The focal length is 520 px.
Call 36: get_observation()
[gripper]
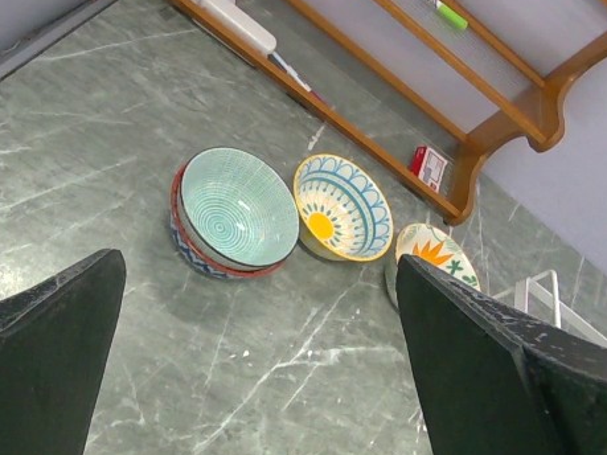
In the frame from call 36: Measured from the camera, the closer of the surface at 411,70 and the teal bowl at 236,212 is the teal bowl at 236,212.
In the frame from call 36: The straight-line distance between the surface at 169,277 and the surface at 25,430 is 35.4 centimeters.
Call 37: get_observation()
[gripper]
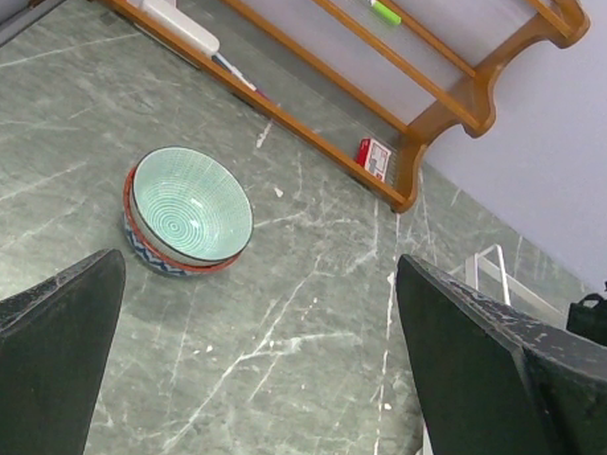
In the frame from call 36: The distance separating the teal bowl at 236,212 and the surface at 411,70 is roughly 43.4 centimeters.
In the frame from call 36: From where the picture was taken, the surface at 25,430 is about 9.0 centimeters away.
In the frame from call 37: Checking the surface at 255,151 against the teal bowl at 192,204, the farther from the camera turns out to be the surface at 255,151.
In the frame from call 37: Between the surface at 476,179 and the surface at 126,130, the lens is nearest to the surface at 126,130.
